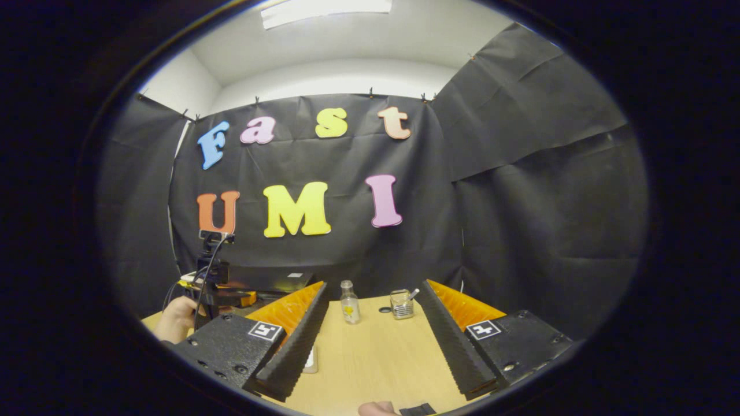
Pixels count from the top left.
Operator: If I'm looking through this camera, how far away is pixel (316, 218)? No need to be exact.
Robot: 90cm.
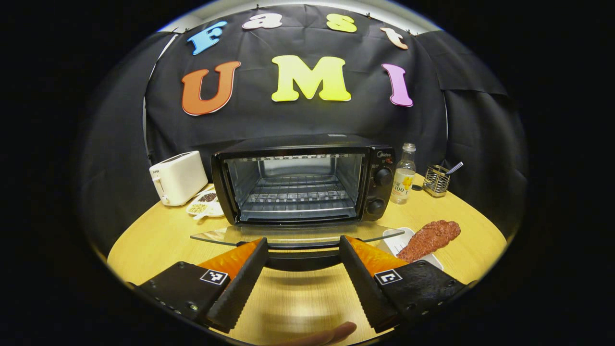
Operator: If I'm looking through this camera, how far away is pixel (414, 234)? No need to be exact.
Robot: 20cm.
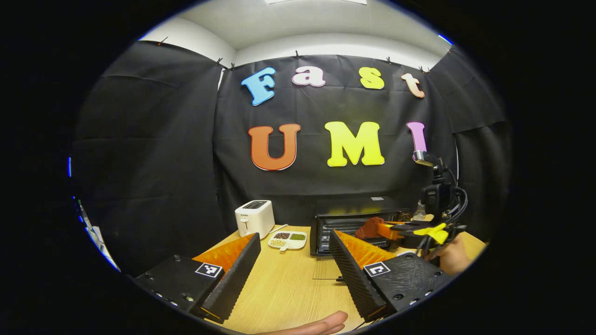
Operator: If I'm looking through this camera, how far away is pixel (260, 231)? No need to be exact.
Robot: 57cm.
